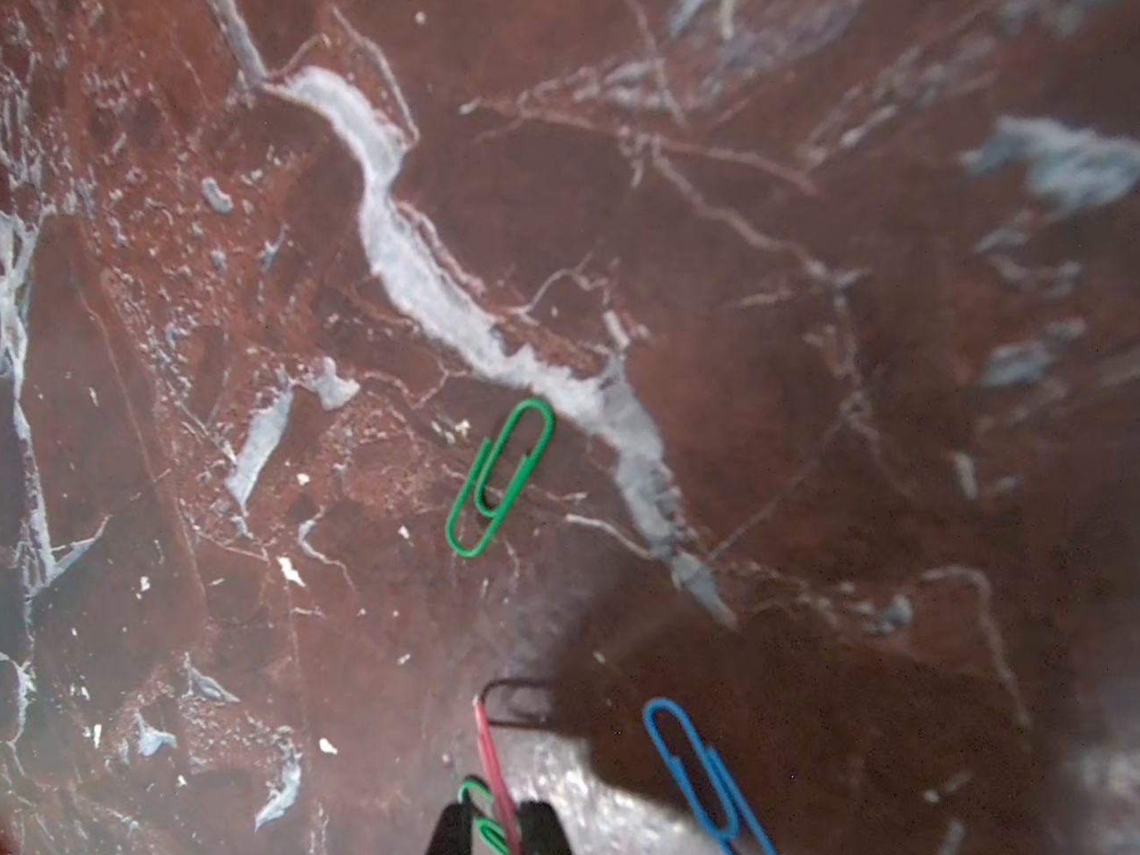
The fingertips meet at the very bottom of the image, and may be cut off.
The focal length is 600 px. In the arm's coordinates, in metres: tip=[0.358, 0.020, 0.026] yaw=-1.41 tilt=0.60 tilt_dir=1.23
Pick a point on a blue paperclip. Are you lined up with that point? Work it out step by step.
Blue paperclip: at (709, 790)
Going straight down, the gripper lands at: (542, 776)
Error right in the picture ≈ 0.030 m
Error up in the picture ≈ 0.008 m (measured in the arm's xy plane; from this camera angle, the point appears below the landing spot)
Picture right, in the arm's axes = (cos(yaw), sin(yaw)) = (cos(-1.41), sin(-1.41)) = (0.160, -0.987)
Picture up, in the arm's axes = (-sin(yaw), cos(yaw)) = (0.987, 0.160)
Move = error right × picture right + error up × picture up = 0.030 × (0.160, -0.987) + 0.008 × (0.987, 0.160) = (0.013, -0.028) m
Target = tip + move = (0.358, 0.020) + (0.013, -0.028) = (0.371, -0.008) m
Distance to move = √(0.013² + (-0.028)²) = 0.031 m
Lined up (within 0.02 m)? 0.031 ≥ 0.02, so no
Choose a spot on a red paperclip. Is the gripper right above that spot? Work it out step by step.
Red paperclip: at (492, 762)
Going straight down, the gripper lands at: (542, 776)
Error right in the picture ≈ -0.010 m
Error up in the picture ≈ -0.001 m
Picture right, in the arm's axes = (cos(yaw), sin(yaw)) = (cos(-1.41), sin(-1.41)) = (0.160, -0.987)
Picture up, in the arm's axes = (-sin(yaw), cos(yaw)) = (0.987, 0.160)
Move = error right × picture right + error up × picture up = -0.010 × (0.160, -0.987) + (-0.001) × (0.987, 0.160) = (-0.003, 0.010) m
Target = tip + move = (0.358, 0.020) + (-0.003, 0.010) = (0.355, 0.030) m
Distance to move = √((-0.003)² + 0.010²) = 0.010 m
Lined up (within 0.02 m)? 0.010 < 0.02, so yes
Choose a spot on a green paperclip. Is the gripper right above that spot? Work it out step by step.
Green paperclip: at (500, 476)
Going straight down, the gripper lands at: (542, 776)
Error right in the picture ≈ -0.008 m
Error up in the picture ≈ 0.051 m
Picture right, in the arm's axes = (cos(yaw), sin(yaw)) = (cos(-1.41), sin(-1.41)) = (0.160, -0.987)
Picture up, in the arm's axes = (-sin(yaw), cos(yaw)) = (0.987, 0.160)
Move = error right × picture right + error up × picture up = -0.008 × (0.160, -0.987) + 0.051 × (0.987, 0.160) = (0.049, 0.016) m
Target = tip + move = (0.358, 0.020) + (0.049, 0.016) = (0.407, 0.036) m
Distance to move = √(0.049² + 0.016²) = 0.052 m
Lined up (within 0.02 m)? 0.052 ≥ 0.02, so no
